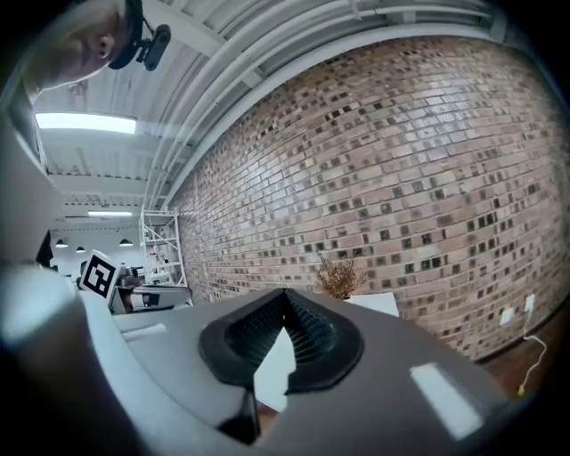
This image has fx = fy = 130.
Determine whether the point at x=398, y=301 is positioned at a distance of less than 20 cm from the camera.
No.
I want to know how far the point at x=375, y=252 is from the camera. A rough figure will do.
Seen from the camera, the point at x=375, y=252 lies at a depth of 57 cm.
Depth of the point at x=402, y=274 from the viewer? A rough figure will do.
The point at x=402, y=274 is at a depth of 49 cm.
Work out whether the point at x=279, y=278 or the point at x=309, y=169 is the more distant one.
When the point at x=279, y=278 and the point at x=309, y=169 are compared by camera distance, the farther is the point at x=279, y=278.
